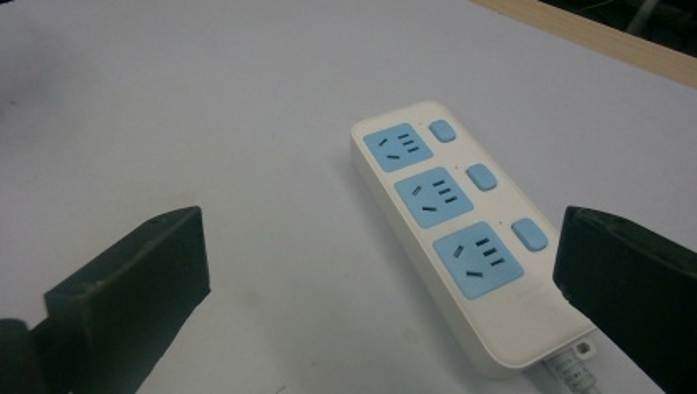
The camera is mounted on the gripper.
From end to end, how long is the power strip? Maybe 16.6 centimeters.
width check, the power strip vs 20 centimeters: is it wider nope
how far is the small blue switch at [533, 238] from the power strip at [477, 238] in real life Somewhere around 2.8 centimeters.
